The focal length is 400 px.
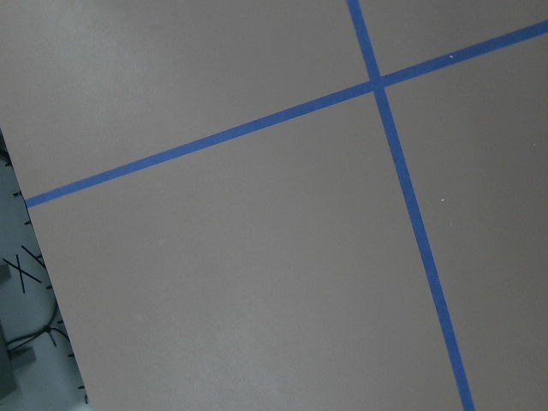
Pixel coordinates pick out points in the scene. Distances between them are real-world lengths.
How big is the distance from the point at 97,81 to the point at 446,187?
36.3 centimetres

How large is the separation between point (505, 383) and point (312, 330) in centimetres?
18.4

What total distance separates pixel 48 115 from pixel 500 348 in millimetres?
512

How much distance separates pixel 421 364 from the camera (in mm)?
381

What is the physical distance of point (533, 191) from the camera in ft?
1.140

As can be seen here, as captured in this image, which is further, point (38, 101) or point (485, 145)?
point (38, 101)

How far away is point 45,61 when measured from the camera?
16.66 inches

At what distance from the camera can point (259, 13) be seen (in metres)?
0.376

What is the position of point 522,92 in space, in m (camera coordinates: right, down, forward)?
(0.213, -0.100, 0.341)

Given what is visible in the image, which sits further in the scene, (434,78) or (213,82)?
(213,82)

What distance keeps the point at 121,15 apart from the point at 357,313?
38.0 centimetres

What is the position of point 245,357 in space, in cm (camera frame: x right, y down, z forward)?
(-3.0, 15.6, 41.5)

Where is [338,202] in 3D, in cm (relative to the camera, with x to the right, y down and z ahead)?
(6.1, -0.5, 38.0)

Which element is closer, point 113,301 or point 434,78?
point 434,78

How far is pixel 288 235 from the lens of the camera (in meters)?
0.393

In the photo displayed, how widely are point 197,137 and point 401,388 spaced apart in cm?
31.8

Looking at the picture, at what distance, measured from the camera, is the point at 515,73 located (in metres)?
0.341

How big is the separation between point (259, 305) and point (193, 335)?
3.19 inches

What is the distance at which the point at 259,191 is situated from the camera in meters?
0.394

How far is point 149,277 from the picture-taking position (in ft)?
1.398

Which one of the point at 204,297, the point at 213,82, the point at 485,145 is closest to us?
the point at 485,145

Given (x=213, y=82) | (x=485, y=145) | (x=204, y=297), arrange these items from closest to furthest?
1. (x=485, y=145)
2. (x=213, y=82)
3. (x=204, y=297)

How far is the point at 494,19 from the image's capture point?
1.112ft
